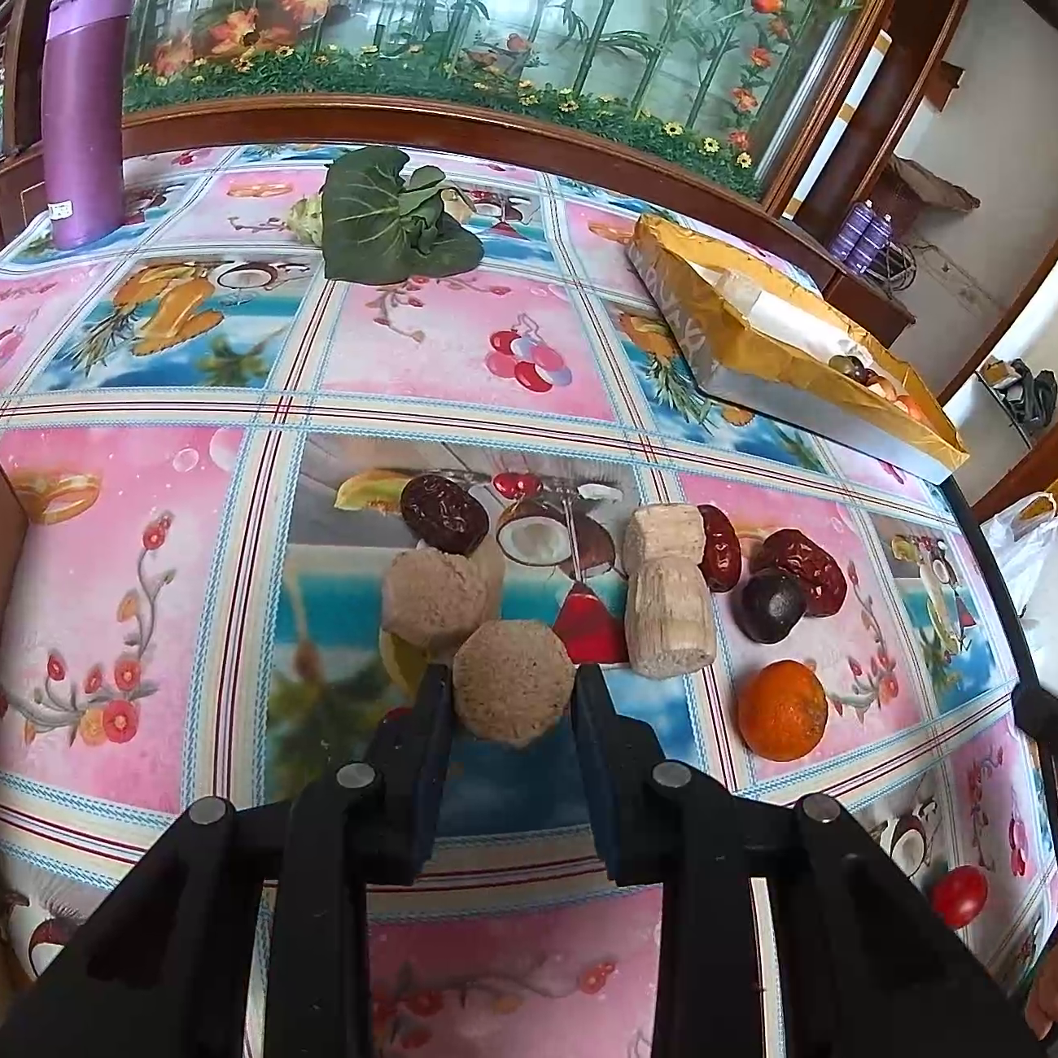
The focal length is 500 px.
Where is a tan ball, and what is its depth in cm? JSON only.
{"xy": [513, 674], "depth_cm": 11.2}
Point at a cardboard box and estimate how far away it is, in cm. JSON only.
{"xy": [758, 339], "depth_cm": 21.1}
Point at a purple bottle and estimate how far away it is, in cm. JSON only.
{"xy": [862, 215], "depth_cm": 90.0}
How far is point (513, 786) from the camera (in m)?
0.121
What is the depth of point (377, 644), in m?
0.132
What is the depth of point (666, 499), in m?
0.193
